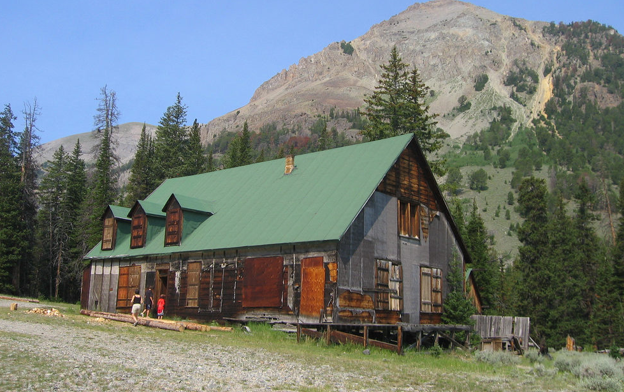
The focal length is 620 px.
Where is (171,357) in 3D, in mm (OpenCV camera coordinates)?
(-3657, 4195, 16098)

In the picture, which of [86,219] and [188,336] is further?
[86,219]

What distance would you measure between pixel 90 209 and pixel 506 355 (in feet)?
155

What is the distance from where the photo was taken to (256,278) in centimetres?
2696

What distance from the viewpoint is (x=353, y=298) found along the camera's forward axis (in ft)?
81.8

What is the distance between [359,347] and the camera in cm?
2169

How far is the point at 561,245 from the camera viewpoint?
61286 millimetres

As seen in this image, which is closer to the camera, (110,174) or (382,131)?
(382,131)

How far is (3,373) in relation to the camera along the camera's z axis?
11.8m

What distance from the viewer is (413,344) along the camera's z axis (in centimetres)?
2422

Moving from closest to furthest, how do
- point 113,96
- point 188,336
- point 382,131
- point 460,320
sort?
point 188,336 → point 460,320 → point 382,131 → point 113,96

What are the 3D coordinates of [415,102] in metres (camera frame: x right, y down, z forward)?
(8.85, -8.00, 53.21)

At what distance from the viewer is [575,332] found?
54.7 metres

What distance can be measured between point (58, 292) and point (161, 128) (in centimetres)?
2341

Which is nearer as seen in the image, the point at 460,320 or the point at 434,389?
the point at 434,389

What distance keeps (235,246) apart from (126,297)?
893 centimetres

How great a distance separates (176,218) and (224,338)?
10.3 metres

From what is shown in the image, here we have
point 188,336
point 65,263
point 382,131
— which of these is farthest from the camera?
point 65,263

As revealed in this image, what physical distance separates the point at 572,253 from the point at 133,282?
4508cm

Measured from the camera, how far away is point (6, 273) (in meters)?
52.7

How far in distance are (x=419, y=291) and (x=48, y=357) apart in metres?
18.4

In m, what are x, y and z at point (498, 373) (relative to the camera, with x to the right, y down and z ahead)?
(5.79, 5.49, 19.22)

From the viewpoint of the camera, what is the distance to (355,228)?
84.4ft
